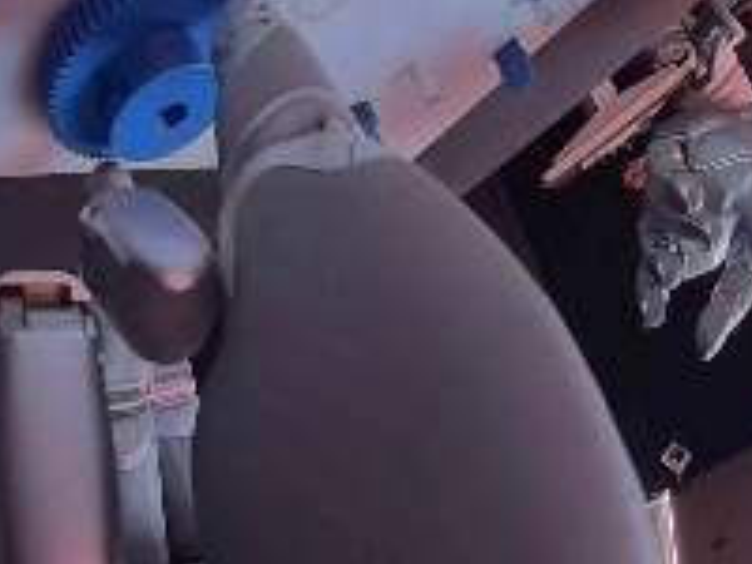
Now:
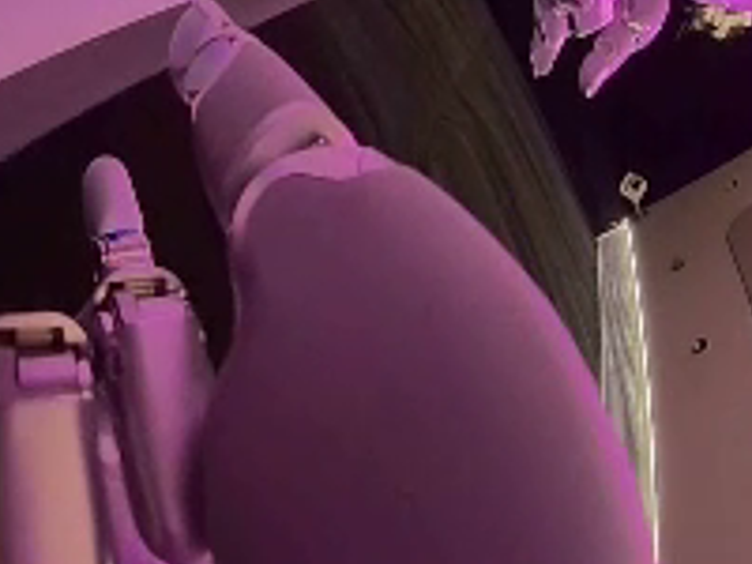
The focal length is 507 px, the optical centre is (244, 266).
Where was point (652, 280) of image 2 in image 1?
[691, 560]
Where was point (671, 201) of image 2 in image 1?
[714, 473]
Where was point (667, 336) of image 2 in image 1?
out of view
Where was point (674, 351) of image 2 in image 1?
out of view
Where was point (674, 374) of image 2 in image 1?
out of view
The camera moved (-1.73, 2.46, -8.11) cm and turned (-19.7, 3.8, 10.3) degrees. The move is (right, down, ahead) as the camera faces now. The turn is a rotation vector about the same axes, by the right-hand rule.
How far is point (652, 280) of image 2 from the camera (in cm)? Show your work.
Same point in image 1: (691, 560)
Lens distortion: too large to triangulate
Depth by eye ≈ 189.4 cm
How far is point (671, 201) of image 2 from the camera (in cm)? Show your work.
Same point in image 1: (714, 473)
Lens distortion: too large to triangulate
Depth by eye ≈ 209.7 cm
